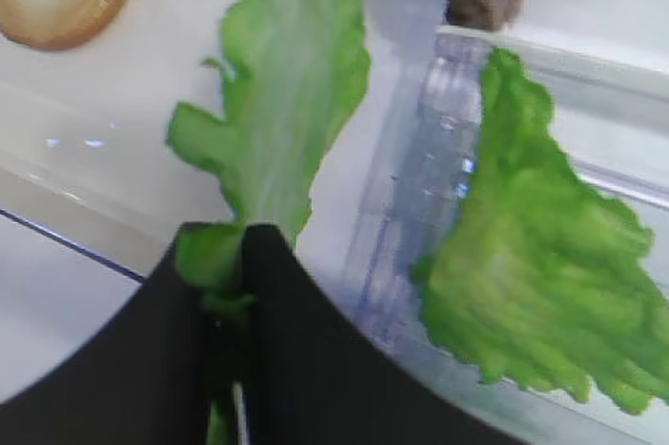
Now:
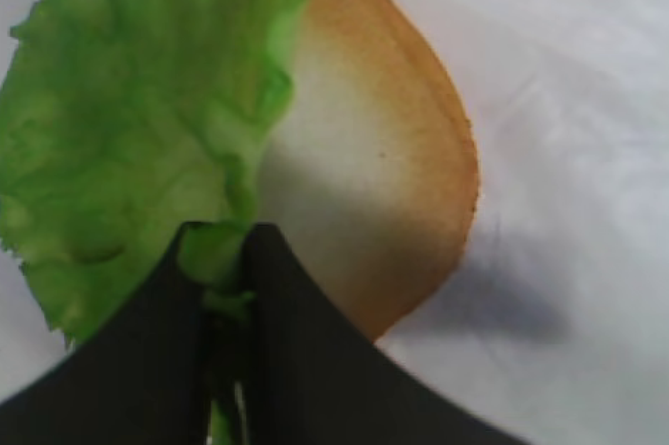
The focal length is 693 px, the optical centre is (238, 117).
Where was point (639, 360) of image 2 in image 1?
out of view
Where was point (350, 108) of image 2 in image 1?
out of view
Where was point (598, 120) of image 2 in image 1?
out of view
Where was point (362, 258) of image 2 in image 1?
out of view
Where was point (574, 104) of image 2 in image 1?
out of view
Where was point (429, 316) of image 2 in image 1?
out of view
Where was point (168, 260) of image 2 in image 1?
on the gripper
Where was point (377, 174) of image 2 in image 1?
out of view
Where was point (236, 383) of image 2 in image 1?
on the gripper
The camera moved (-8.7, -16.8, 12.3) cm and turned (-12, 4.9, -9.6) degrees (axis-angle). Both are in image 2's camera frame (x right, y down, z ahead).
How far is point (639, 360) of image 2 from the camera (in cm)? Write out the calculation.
Match in image 1: out of view, so can't triangulate
Depth by eye ~ 13.9 cm
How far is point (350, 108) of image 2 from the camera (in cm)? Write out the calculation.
Match in image 1: out of view, so can't triangulate
Depth by eye ~ 13.8 cm
